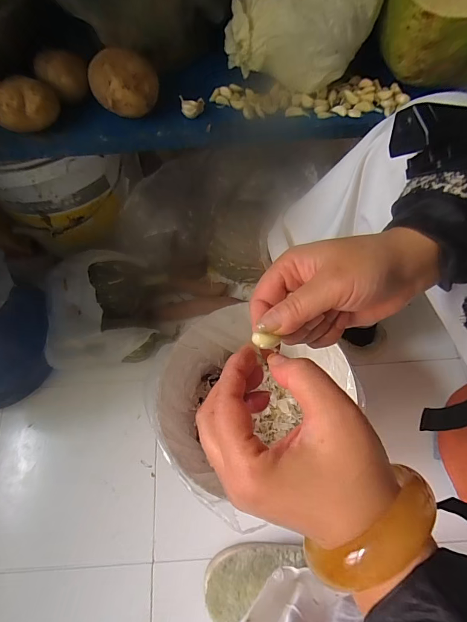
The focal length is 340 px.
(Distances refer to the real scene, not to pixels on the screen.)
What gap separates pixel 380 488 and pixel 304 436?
0.04 metres

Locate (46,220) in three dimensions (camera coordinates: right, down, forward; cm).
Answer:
(-33.0, -15.9, 59.4)

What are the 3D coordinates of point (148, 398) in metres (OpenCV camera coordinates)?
(-0.098, 0.100, 0.388)

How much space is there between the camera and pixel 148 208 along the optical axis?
1.895 ft

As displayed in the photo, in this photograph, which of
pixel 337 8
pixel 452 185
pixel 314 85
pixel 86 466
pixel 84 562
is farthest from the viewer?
pixel 86 466

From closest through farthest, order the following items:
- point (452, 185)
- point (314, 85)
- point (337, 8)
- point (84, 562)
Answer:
point (452, 185), point (337, 8), point (314, 85), point (84, 562)

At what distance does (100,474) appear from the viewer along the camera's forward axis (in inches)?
24.56

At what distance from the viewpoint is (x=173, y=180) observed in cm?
59.2

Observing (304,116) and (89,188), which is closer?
(304,116)

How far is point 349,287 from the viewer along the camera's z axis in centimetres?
19.9

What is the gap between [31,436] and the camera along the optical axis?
637 mm

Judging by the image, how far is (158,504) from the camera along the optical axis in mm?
587

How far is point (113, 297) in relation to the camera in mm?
609

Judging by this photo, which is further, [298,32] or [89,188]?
[89,188]

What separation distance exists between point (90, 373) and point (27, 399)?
136 millimetres

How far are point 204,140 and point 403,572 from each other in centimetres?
46.5

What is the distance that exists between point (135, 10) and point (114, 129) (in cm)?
12.4

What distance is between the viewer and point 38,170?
0.48 metres

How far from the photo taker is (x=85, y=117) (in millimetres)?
437

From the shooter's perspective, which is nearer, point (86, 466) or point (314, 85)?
point (314, 85)

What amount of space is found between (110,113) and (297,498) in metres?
0.47

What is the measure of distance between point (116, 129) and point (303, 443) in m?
0.44

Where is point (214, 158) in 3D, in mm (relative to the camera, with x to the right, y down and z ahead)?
(-33, -263, 582)
